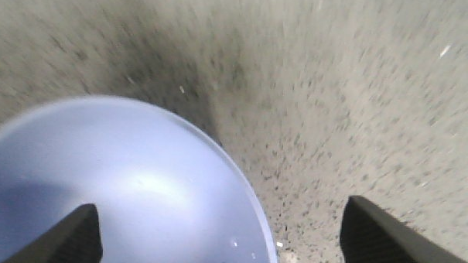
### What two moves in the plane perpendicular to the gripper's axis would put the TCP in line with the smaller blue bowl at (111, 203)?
left 64 mm, down 48 mm

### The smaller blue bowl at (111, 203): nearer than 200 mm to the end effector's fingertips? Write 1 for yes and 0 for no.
1

